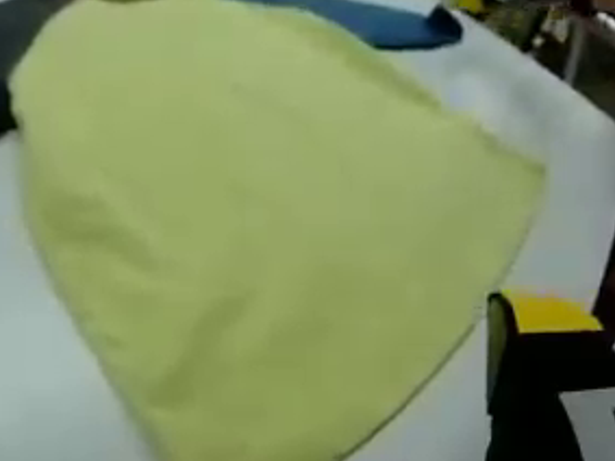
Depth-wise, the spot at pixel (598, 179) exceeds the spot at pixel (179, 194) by 19.3 centimetres.
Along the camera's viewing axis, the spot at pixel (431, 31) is 53.8 centimetres out.
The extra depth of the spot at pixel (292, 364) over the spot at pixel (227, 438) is 3.2 centimetres.
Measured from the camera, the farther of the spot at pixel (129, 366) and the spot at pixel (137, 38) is the spot at pixel (137, 38).
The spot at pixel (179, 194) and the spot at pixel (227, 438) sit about 12.8 centimetres from each other.
